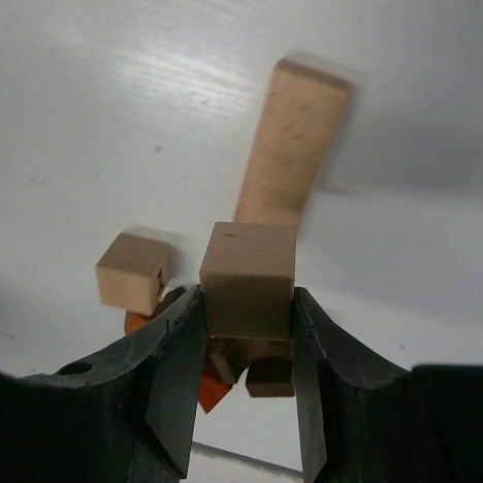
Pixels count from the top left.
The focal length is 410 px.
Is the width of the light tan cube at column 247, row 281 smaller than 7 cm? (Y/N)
Y
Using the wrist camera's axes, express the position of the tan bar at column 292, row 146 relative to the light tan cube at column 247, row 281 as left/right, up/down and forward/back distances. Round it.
Right by 2 cm, up by 5 cm, forward by 4 cm
